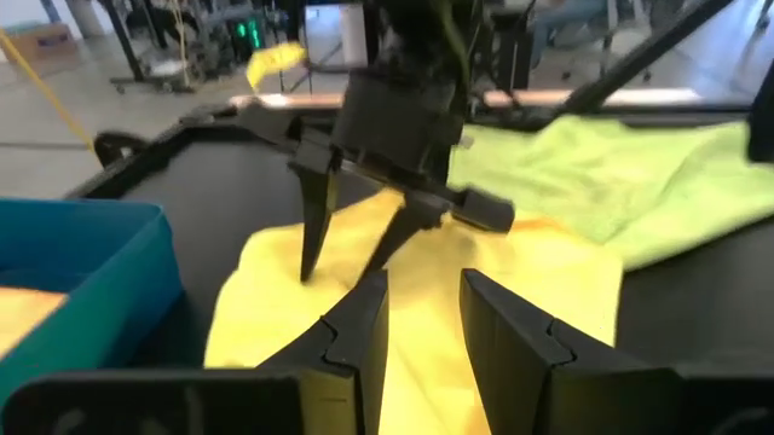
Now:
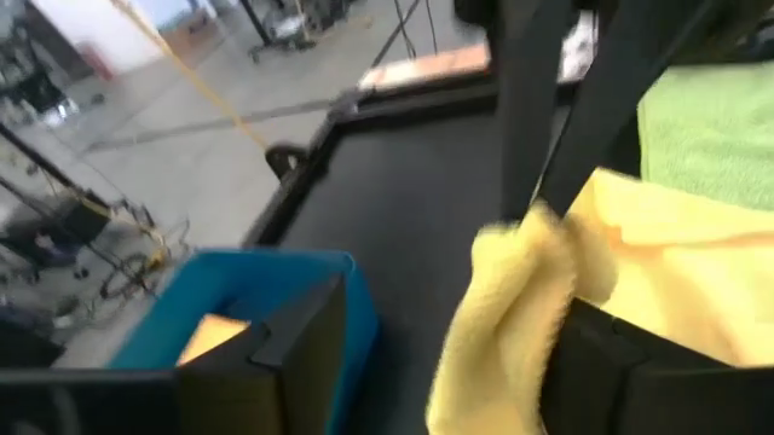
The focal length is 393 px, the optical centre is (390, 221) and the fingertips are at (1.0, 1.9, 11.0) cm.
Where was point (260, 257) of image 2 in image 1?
[55, 206]
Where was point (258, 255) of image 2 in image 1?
[54, 203]
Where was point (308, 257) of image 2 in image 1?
[113, 209]
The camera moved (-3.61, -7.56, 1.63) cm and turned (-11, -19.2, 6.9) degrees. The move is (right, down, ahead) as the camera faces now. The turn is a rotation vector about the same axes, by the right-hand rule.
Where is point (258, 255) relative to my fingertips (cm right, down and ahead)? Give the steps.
Same point in image 1: (54, 203)
Lens distortion: small
With the camera's turn undone = (54, 203) rotated by (11, 19.2, -6.9) degrees = (229, 163)
Shift in y = 163 - 255 = -92 px
Pixels from centre = 163 - 221 = -58 px
Depth = (focal length · move down - pixels from centre · move ahead) / shift = (393 · (-7.56) - (-58) · 1.63) / (-92) = (-2971.08 - (-94.54)) / (-92) = -2876.54 / (-92) = 31.3 cm
Right of the camera = (x - centre x) · depth / focal length = (258 - 390) · 31.3 / 393 = -10.5 cm
Down from the camera = (y - centre y) · depth / focal length = (255 - 221) · 31.3 / 393 = 2.7 cm
From the fingertips = (right, down, depth) - fingertips = (-10.5, 2.7, 31.3) - (1.0, 1.9, 11.0) = (-11.5, 0.8, 20.3) cm
If I closed now, would that point be between the fingertips? no
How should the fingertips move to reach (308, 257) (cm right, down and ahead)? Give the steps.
Same point in image 1: (113, 209)
Lens distortion: small
With the camera's turn undone = (113, 209) rotated by (11, 19.2, -6.9) degrees = (271, 161)
Shift in y = 161 - 257 = -96 px
Pixels from centre = 161 - 221 = -60 px
Depth = (focal length · move down - pixels from centre · move ahead) / shift = (393 · (-7.56) - (-60) · 1.63) / (-96) = (-2971.08 - (-97.8)) / (-96) = -2873.28 / (-96) = 29.9 cm
Right of the camera = (x - centre x) · depth / focal length = (308 - 390) · 29.9 / 393 = -6.2 cm
Down from the camera = (y - centre y) · depth / focal length = (257 - 221) · 29.9 / 393 = 2.7 cm
From the fingertips = (right, down, depth) - fingertips = (-6.2, 2.7, 29.9) - (1.0, 1.9, 11.0) = (-7.2, 0.8, 18.9) cm
If I closed now, would that point be between the fingertips? no
